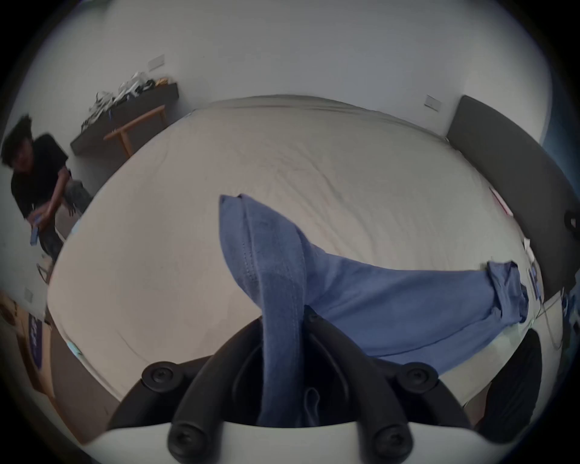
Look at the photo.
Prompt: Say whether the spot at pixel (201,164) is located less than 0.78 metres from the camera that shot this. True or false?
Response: True

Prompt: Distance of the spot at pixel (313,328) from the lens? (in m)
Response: Roughly 0.076 metres from the viewpoint.

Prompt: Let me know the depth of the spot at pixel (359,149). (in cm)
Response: 46.2 centimetres.

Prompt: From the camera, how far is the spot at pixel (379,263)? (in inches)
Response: Roughly 9.2 inches.

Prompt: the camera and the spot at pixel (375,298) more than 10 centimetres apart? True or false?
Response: True

